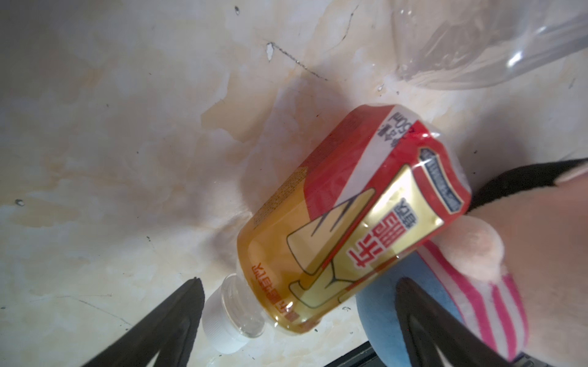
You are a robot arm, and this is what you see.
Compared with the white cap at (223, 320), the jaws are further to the right in the image.
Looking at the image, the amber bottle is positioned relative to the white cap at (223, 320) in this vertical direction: up.
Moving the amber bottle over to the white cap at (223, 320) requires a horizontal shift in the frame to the left.
